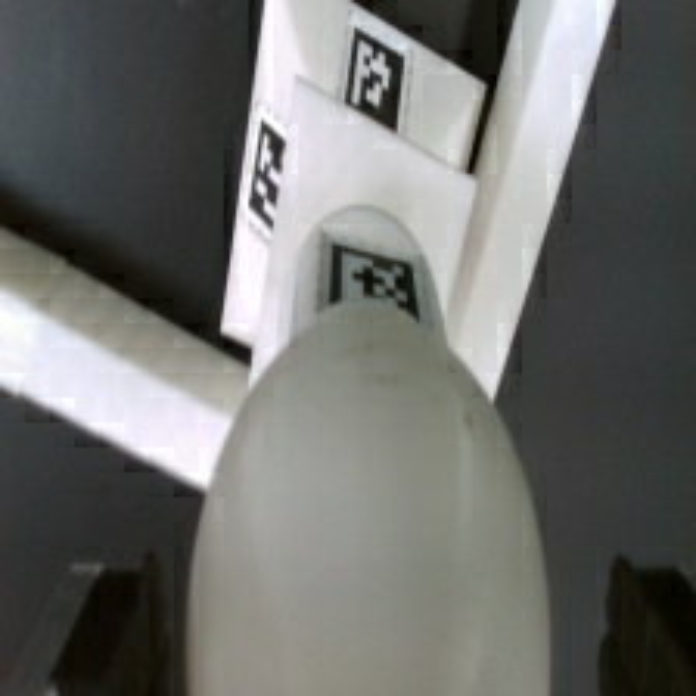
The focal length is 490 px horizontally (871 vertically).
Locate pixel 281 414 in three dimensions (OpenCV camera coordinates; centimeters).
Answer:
(-1.1, 0.6, 7.8)

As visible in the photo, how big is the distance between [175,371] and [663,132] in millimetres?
210

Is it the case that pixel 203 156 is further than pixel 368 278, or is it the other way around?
pixel 203 156

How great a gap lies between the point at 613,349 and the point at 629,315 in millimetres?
11

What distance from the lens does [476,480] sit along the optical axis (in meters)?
0.076

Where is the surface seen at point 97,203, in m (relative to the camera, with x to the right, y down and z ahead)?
(-0.103, -0.031, 0.198)

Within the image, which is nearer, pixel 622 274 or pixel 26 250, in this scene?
pixel 26 250

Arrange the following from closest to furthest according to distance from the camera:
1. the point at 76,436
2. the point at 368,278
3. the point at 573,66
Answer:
the point at 368,278 → the point at 573,66 → the point at 76,436

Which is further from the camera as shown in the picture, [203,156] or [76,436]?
[76,436]

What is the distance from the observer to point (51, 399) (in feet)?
0.631

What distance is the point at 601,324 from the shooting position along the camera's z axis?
8.85 inches

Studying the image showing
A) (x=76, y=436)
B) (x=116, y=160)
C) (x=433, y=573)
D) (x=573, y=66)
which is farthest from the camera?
(x=76, y=436)

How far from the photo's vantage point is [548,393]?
9.07 inches

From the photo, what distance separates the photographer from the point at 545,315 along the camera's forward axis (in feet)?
0.727

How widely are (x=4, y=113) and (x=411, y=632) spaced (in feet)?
0.653

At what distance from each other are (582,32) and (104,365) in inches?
7.31

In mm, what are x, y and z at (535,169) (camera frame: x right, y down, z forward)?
(64, -34, 173)

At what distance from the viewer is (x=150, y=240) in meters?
0.203

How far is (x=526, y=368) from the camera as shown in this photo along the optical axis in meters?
0.227

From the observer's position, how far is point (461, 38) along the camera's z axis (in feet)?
0.634

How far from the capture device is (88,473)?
22.3cm

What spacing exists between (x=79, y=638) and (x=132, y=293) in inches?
6.02
